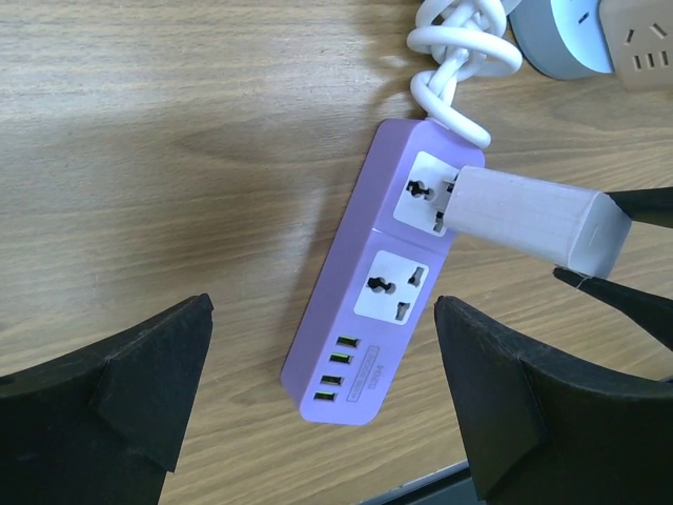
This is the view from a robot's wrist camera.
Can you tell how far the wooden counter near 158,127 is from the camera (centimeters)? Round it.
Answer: About 17 centimetres
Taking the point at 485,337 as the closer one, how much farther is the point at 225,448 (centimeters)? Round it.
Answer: About 13 centimetres
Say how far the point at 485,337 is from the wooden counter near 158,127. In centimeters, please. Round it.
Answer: About 15 centimetres
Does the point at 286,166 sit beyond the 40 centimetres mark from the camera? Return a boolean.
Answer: False
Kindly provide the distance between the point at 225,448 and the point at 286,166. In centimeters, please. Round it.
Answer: About 16 centimetres
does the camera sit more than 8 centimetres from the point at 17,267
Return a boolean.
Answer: True
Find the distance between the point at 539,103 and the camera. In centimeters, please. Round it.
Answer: About 25 centimetres
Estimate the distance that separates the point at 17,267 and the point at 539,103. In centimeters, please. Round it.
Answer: About 28 centimetres
